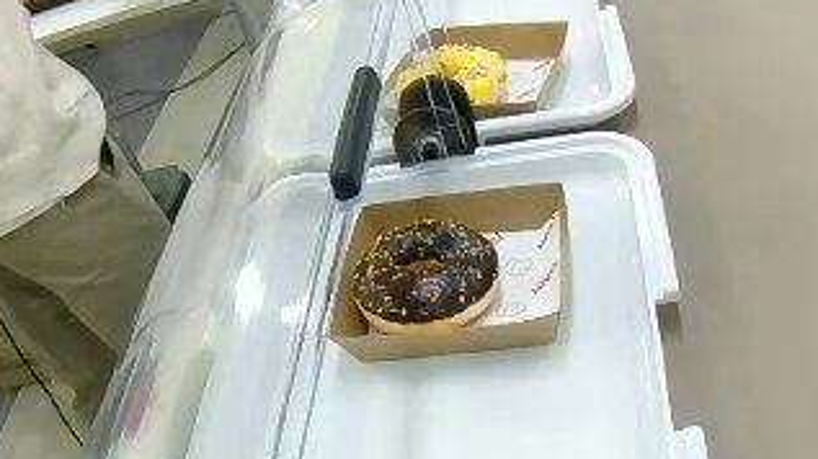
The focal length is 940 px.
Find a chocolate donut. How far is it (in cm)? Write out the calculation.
Location: (424, 279)
Opposite edges: (357, 277), (496, 277)
Apparent size = 496 - 357 = 139 px
Real size: about 8.8 cm
Depth = focal length * real size / apparent size = 940 * 8.8 / 139 = 59.5 cm
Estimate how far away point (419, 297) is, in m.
0.566
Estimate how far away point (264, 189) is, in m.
0.395
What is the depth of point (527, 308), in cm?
56.1
